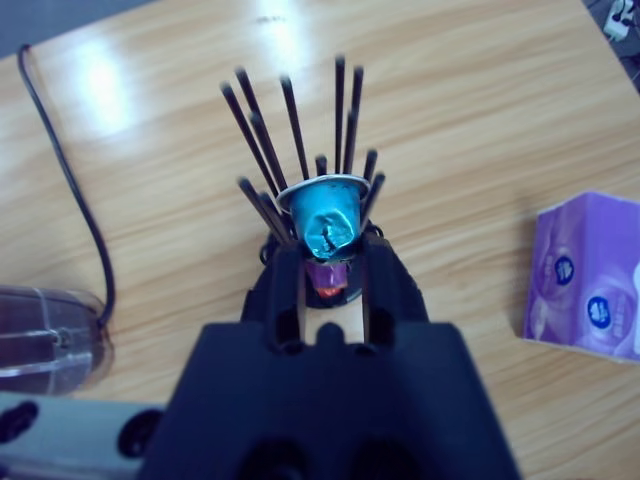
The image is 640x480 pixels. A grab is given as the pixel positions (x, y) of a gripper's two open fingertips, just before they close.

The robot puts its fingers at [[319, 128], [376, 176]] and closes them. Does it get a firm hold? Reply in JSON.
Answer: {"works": true}

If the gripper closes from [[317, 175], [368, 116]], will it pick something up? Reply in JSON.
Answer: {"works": false, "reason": "blocked"}

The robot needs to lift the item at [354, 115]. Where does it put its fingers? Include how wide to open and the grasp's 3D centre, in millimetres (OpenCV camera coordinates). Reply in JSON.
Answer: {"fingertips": [[326, 148], [371, 151]], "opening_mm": 28, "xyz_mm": [13, -66, 188]}

